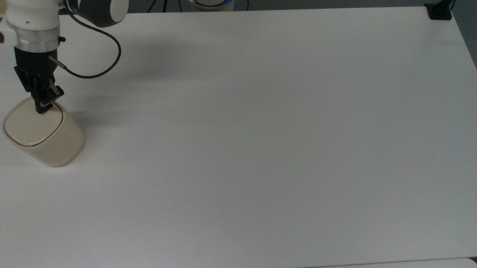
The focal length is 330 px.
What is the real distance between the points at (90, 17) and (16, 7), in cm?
11.7
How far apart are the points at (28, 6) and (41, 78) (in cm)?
16.6
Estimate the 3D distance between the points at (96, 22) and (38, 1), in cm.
9.9
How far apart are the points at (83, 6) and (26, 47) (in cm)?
12.9
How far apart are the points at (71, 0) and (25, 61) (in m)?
0.148
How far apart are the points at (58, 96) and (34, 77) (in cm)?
5.9
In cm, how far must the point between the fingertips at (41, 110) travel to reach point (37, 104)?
2.8
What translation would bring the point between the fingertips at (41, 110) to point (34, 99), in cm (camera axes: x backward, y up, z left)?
2.9, 2.2, -0.2
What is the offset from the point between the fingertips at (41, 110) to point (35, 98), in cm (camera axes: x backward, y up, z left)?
3.5, 2.6, -0.7
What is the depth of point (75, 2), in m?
0.618
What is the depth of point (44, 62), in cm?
65.4
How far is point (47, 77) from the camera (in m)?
0.678
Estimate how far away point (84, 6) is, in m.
0.616
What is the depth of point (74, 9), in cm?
63.8
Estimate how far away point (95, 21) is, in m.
0.632
